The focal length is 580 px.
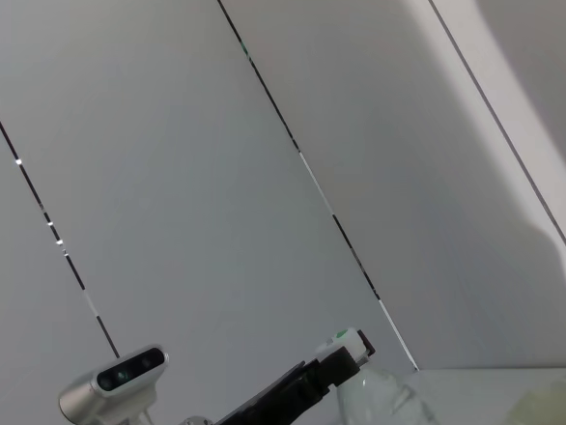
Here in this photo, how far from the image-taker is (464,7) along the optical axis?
0.60 metres

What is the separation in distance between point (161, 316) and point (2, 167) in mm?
312

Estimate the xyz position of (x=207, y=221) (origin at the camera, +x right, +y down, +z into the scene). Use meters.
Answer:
(-0.120, 0.015, 0.927)

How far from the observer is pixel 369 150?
83.7 cm

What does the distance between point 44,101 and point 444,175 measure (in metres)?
0.59

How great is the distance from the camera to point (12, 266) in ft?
2.74

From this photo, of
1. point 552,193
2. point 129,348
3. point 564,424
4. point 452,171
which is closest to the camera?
point 564,424

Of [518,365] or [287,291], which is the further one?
[287,291]

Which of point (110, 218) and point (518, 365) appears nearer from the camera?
point (518, 365)

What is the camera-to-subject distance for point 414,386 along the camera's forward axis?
35.44 inches

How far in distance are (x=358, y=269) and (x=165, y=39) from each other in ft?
1.62

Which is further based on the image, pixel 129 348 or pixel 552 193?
pixel 129 348

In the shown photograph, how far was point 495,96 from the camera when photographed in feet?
2.02

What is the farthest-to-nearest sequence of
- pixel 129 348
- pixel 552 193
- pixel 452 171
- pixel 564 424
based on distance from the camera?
pixel 129 348 → pixel 452 171 → pixel 552 193 → pixel 564 424

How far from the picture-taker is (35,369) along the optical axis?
2.696ft

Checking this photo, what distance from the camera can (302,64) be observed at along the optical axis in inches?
34.88

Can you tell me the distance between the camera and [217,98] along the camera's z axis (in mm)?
965

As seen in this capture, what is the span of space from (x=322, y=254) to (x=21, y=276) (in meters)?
0.45

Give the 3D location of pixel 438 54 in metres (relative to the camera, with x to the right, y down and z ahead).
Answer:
(0.175, -0.177, 0.656)

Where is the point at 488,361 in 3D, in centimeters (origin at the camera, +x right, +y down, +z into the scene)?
(28.6, 20.8, 81.4)

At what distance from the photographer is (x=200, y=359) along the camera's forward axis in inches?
35.03

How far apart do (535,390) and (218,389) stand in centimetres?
50.3

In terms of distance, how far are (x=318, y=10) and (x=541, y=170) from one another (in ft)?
1.23
